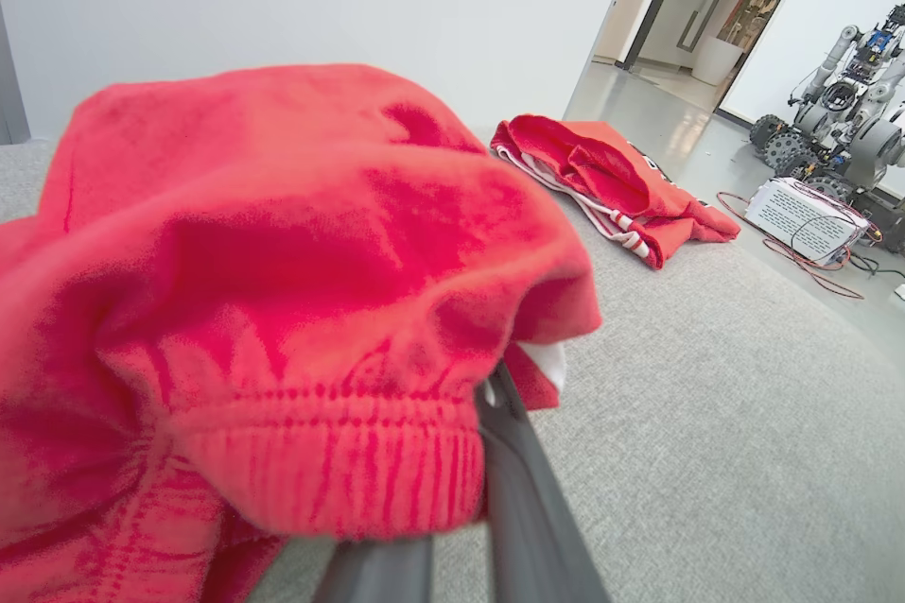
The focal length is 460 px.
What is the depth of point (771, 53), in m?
2.966
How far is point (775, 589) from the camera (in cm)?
17.3
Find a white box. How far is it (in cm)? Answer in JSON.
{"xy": [806, 217], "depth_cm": 146.0}
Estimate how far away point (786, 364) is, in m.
0.295
